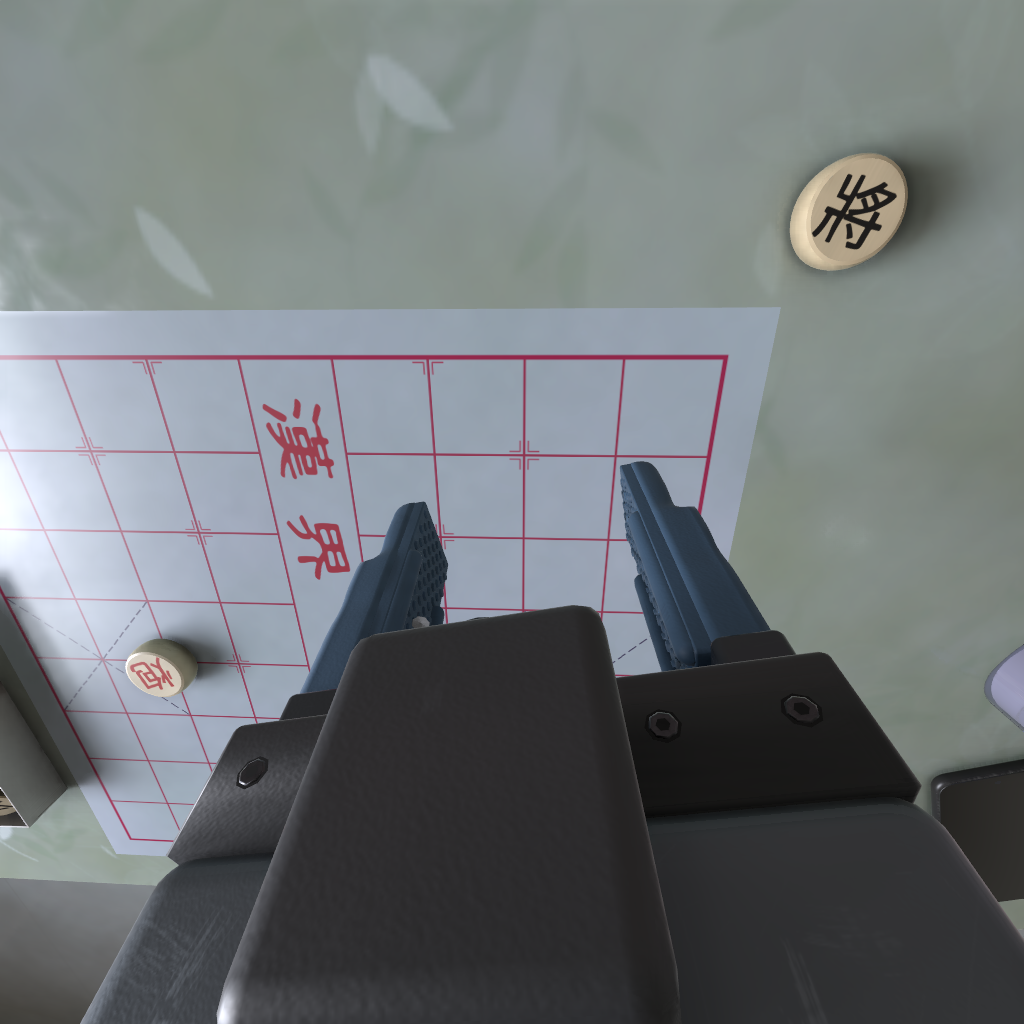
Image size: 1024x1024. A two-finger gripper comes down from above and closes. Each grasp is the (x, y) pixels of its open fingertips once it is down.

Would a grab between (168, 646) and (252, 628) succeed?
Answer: No

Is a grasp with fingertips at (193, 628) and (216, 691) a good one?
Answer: No

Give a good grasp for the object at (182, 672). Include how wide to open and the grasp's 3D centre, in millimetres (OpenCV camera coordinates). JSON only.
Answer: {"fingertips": [[127, 633], [206, 689]], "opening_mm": 62, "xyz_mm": [-231, 101, 313]}

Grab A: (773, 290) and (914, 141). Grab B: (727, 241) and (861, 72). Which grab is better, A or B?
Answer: A

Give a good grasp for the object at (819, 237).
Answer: [[836, 127], [838, 294]]

